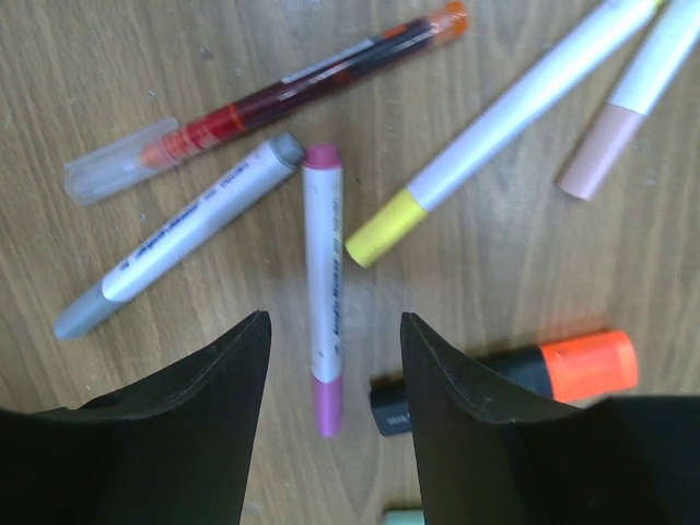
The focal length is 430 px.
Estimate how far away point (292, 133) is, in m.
0.147
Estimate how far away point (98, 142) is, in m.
0.149
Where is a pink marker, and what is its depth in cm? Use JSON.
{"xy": [322, 164], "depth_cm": 14.1}
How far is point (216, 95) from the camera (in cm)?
14.2
